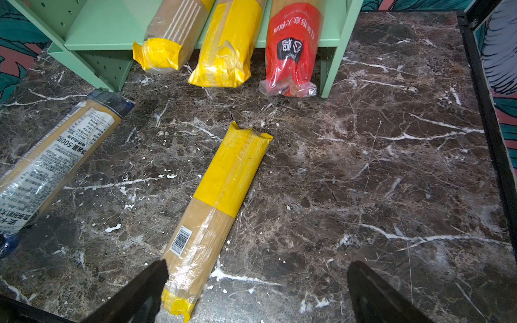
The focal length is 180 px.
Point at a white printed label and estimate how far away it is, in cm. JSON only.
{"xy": [178, 245], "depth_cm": 28.7}
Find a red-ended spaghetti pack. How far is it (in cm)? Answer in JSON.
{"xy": [297, 18], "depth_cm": 21.5}
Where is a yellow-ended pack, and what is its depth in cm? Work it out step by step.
Location: (194, 246)
Edge pixels: (185, 209), (229, 229)
Span in pixels = √((229 - 185)² + (229 - 209)²) = 48 px
Physical span ≈ 8.2 cm
Depth = focal length · physical span / span in pixels = 180 · 8.2 / 48 = 30.7 cm
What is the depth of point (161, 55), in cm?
24.7
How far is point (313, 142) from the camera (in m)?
0.347
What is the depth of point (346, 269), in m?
0.273
